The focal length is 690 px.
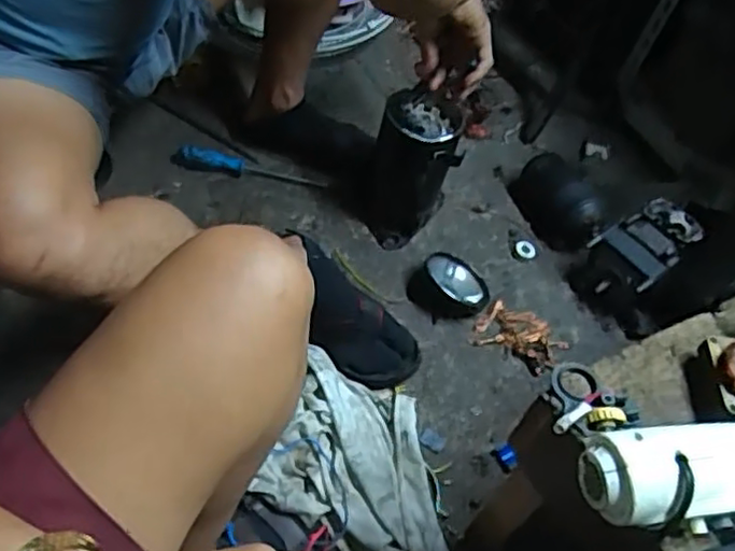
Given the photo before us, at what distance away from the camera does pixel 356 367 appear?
0.928m

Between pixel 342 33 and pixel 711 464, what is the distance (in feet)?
3.590

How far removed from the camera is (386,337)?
91.6cm

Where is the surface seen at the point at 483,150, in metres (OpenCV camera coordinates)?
(0.210, -0.231, 1.296)

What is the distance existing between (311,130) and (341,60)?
0.277m

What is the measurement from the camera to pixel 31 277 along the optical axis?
1.897 feet

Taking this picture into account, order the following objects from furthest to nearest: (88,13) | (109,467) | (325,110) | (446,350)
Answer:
(325,110), (446,350), (88,13), (109,467)

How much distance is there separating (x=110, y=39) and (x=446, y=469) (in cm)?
66.6

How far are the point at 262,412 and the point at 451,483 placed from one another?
1.633 ft

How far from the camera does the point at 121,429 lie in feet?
1.387

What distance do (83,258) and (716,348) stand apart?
56.1cm

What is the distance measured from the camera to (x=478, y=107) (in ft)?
4.211

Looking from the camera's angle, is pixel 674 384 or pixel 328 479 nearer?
pixel 674 384

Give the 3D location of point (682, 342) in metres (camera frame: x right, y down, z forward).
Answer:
(0.283, 0.060, 0.668)

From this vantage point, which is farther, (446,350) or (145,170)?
(145,170)

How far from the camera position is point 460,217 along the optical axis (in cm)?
118.7

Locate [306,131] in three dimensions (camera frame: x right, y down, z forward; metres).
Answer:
(-0.106, -0.245, 1.168)

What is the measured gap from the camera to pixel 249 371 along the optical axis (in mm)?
449

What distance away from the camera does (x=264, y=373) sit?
45.5 centimetres

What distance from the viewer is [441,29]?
92.5 centimetres

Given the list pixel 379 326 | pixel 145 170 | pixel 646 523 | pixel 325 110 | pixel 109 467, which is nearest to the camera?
pixel 109 467

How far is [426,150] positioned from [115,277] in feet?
1.619

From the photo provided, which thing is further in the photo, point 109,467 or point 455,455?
point 455,455
